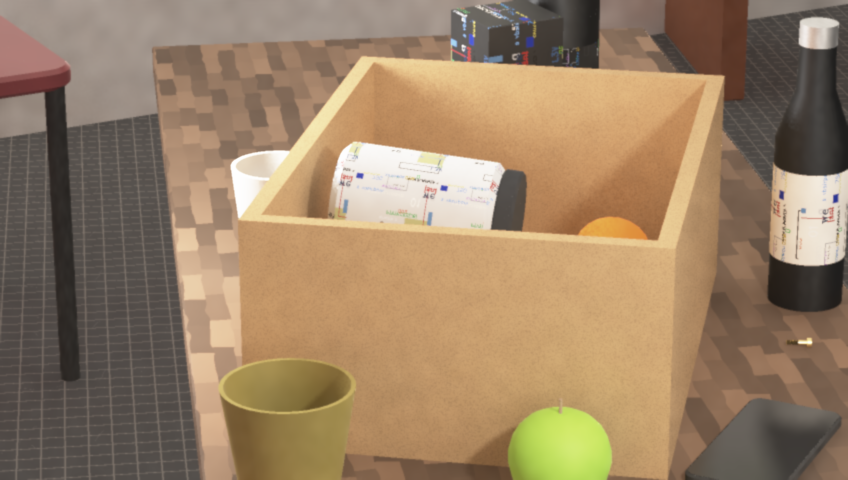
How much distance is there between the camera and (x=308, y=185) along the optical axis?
1.889 meters

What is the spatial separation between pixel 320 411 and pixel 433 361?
5.04 inches

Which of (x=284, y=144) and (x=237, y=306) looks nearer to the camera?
(x=237, y=306)

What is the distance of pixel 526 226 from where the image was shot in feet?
6.955

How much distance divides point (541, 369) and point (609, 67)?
974 mm

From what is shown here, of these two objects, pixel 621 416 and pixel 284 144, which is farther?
pixel 284 144

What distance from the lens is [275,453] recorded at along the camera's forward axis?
1659 mm

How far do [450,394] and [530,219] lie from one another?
38.7 centimetres

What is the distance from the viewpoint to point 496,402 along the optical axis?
5.750ft

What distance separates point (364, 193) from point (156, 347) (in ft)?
6.239

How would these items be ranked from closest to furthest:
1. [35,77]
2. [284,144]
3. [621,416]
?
[621,416]
[284,144]
[35,77]

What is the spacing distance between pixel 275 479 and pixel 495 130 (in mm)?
517

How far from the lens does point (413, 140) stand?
6.931 feet

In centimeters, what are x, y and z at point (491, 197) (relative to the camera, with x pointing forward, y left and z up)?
(184.3, -4.9, 3.1)

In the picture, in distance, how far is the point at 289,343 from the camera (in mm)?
1767

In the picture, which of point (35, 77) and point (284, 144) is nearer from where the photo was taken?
point (284, 144)

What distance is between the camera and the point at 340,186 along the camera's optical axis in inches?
73.00

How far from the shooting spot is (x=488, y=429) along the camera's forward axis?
1761mm

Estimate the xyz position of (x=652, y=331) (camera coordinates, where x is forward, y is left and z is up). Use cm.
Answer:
(171.2, -15.4, -6.2)

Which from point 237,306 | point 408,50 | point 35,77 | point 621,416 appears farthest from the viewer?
point 35,77

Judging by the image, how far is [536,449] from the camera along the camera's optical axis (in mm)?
1680

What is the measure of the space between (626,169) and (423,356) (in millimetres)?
398

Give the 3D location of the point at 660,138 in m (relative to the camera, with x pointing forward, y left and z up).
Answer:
(2.071, -0.193, 0.083)
